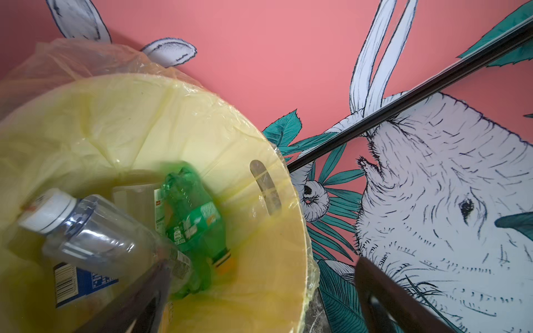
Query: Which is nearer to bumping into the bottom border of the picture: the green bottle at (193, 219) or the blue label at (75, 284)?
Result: the blue label
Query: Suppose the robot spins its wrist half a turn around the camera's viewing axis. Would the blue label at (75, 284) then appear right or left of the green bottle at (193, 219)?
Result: right
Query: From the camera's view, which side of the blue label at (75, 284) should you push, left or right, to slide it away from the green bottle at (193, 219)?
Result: right
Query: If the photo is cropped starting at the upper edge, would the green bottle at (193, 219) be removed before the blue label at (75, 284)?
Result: yes
